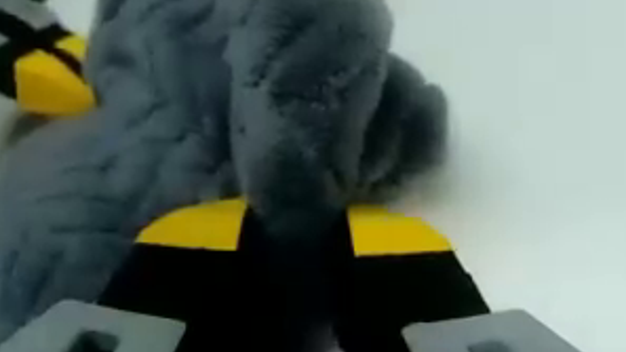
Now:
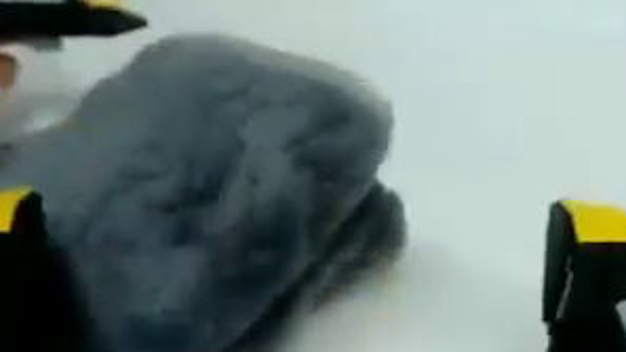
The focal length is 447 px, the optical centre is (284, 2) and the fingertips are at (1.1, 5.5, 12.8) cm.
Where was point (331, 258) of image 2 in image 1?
[363, 180]
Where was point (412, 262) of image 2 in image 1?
[462, 170]
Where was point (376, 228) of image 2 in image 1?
[405, 136]
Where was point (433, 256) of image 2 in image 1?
[483, 160]
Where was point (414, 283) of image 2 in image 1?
[464, 198]
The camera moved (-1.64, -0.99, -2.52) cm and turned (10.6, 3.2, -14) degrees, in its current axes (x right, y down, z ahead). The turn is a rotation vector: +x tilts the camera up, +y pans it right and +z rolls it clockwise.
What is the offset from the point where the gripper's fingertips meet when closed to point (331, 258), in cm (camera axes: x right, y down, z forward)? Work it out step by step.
Same point in image 1: (363, 180)
Lens distortion: too large to triangulate
Depth: about 14.9 cm
Right of the camera: about 1.8 cm
Down from the camera: about 9.7 cm
From the fingertips = (right, down, depth) - fingertips = (1.8, 9.7, 14.9) - (1.1, 5.5, 12.8) = (0.7, 4.2, 2.1) cm
Would the fingertips close on that exact spot? no
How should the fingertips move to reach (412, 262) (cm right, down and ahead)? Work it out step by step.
Same point in image 1: (462, 170)
Lens distortion: too large to triangulate
Depth: about 14.4 cm
Right of the camera: about 4.8 cm
Down from the camera: about 9.8 cm
From the fingertips = (right, down, depth) - fingertips = (4.8, 9.8, 14.4) - (1.1, 5.5, 12.8) = (3.7, 4.3, 1.6) cm
Would the fingertips close on that exact spot? no
